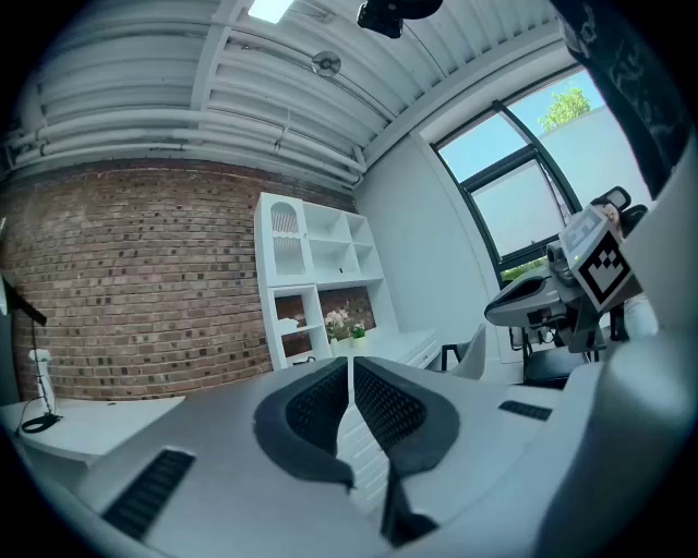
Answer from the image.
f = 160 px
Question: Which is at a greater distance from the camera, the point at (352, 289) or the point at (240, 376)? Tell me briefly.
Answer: Probably the point at (352, 289).

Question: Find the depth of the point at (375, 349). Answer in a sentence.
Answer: It's about 1.06 metres away.

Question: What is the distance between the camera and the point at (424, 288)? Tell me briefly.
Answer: Close to 1.40 metres.

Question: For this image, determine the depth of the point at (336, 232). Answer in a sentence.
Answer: Its depth is about 1.44 metres.

